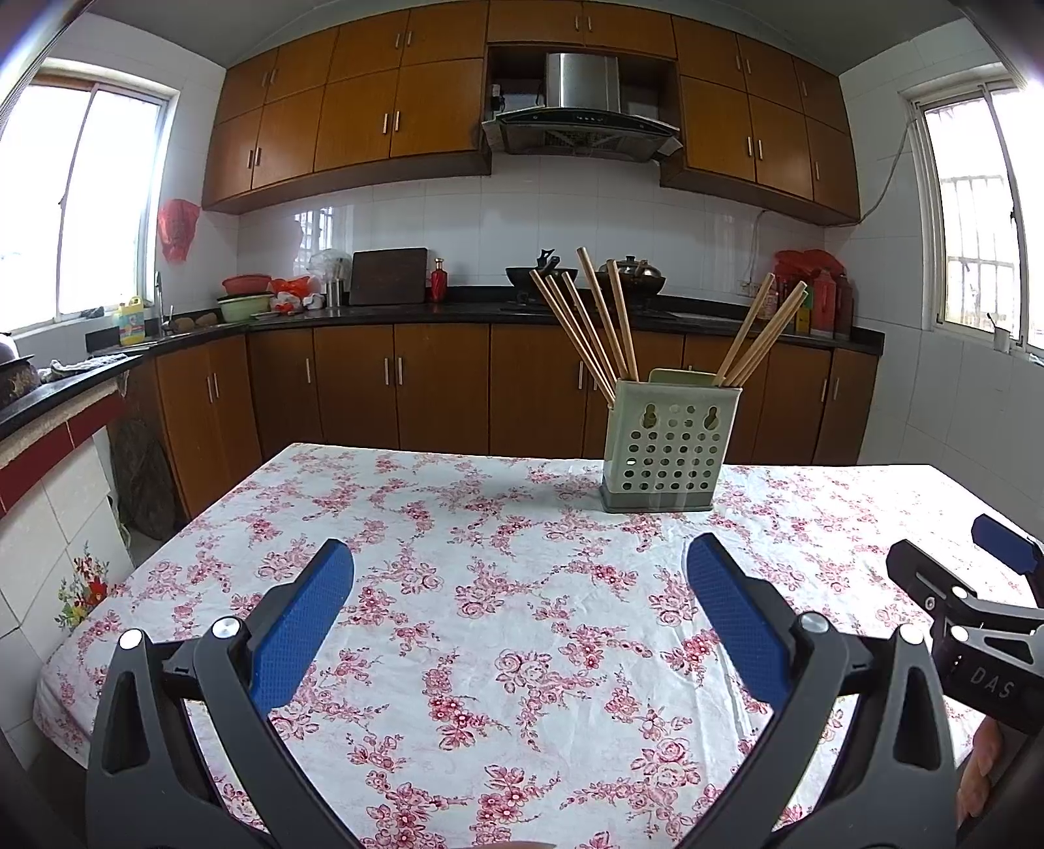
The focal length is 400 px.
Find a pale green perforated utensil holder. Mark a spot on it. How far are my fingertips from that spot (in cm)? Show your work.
Where the fingertips would meet: pixel (520, 530), depth ≈ 13.1 cm
Pale green perforated utensil holder: pixel (669, 432), depth ≈ 37.7 cm
Forward = object depth − fingertip depth = 37.7 − 13.1 = 24.6 cm
Right of the fingertips ≈ 14.5 cm
Down from the fingertips ≈ -2.8 cm
Total distance = √(forward² + right² + down²) = √(24.6² + 14.5² + (-2.8)²) = 28.7 cm
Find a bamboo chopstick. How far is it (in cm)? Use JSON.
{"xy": [791, 305], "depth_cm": 29.9}
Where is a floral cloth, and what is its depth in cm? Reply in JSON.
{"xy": [520, 670], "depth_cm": 21.9}
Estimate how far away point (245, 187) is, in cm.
144.1
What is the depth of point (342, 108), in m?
1.32
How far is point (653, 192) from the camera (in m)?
1.75
